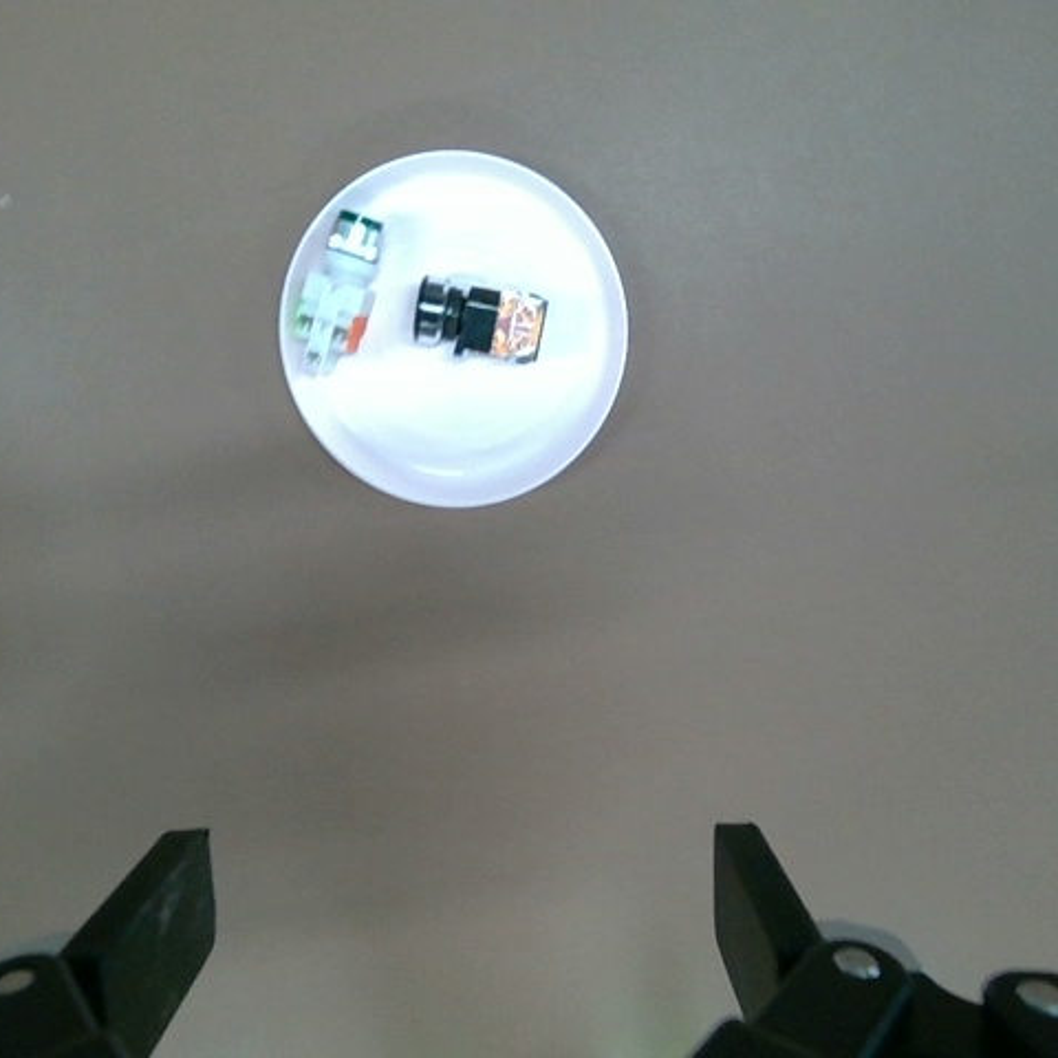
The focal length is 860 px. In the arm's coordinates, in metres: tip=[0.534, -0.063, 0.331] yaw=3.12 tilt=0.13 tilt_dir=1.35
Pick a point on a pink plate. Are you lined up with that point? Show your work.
Pink plate: pixel (452, 452)
Where the gripper would land: (507, 501)
Error right in the image ≈ -0.031 m
Error up in the image ≈ 0.025 m
Image right, in the arm's axes = (cos(yaw), sin(yaw)) = (cos(3.12), sin(3.12)) = (-1.000, 0.022)
Image up, in the arm's axes = (-sin(yaw), cos(yaw)) = (-0.022, -1.000)
Move = error right × image right + error up × image up = -0.031 × (-1.000, 0.022) + 0.025 × (-0.022, -1.000) = (0.030, -0.026) m
Goal = tip + move = (0.534, -0.063) + (0.030, -0.026) = (0.564, -0.089) m
Distance to move = √(0.030² + (-0.026)²) = 0.040 m
Lined up (within 0.02 m)? 0.040 ≥ 0.02, so no
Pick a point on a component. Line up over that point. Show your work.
Component: pixel (331, 305)
Where the gripper would land: (507, 501)
Error right in the image ≈ -0.087 m
Error up in the image ≈ 0.107 m
Image right, in the arm's axes = (cos(yaw), sin(yaw)) = (cos(3.12), sin(3.12)) = (-1.000, 0.022)
Image up, in the arm's axes = (-sin(yaw), cos(yaw)) = (-0.022, -1.000)
Move = error right × image right + error up × image up = -0.087 × (-1.000, 0.022) + 0.107 × (-0.022, -1.000) = (0.085, -0.109) m
Goal = tip + move = (0.534, -0.063) + (0.085, -0.109) = (0.619, -0.172) m
Distance to move = √(0.085² + (-0.109)²) = 0.138 m
Lined up already (within 0.02 m)? 0.138 ≥ 0.02, so no
